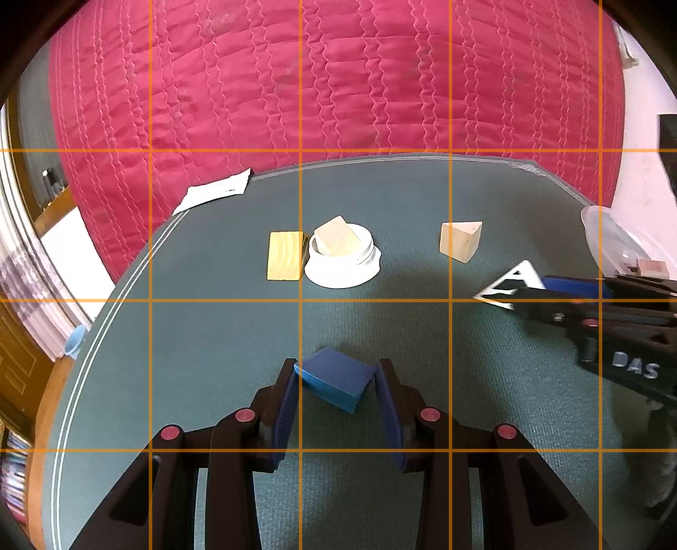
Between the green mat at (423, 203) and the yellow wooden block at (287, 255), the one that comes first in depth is the yellow wooden block.
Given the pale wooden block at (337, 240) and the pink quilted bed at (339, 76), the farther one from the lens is the pink quilted bed.
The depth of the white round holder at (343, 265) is 19 cm.
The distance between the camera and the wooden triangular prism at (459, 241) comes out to 19 cm.
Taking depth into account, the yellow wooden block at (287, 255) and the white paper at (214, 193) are 31 cm apart.
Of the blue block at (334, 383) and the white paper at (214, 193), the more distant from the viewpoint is the white paper.
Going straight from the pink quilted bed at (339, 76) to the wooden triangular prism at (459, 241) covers 40 cm.
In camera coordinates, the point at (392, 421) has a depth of 8 cm.
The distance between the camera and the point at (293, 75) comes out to 34 cm.
